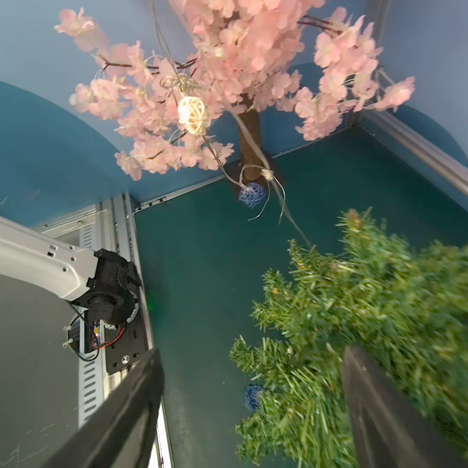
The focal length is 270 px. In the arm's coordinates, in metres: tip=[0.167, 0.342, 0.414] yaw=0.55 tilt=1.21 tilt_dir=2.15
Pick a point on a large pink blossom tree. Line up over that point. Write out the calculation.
Large pink blossom tree: at (165, 98)
Going straight down, the gripper lands at: (267, 454)
Gap right in the image: about -0.122 m
Gap up in the image: about 0.334 m
Image right, in the arm's axes = (cos(yaw), sin(yaw)) = (cos(0.55), sin(0.55)) = (0.853, 0.523)
Image up, in the arm's axes = (-sin(yaw), cos(yaw)) = (-0.523, 0.853)
Move = gap right * image right + gap up * image up = -0.122 * (0.853, 0.523) + 0.334 * (-0.523, 0.853) = (-0.279, 0.221) m
Goal = tip + move = (0.167, 0.342) + (-0.279, 0.221) = (-0.112, 0.563) m
Distance to move = sqrt((-0.279)^2 + 0.221^2) = 0.356 m
Lined up already (within 0.02 m)? 0.356 >= 0.02, so no
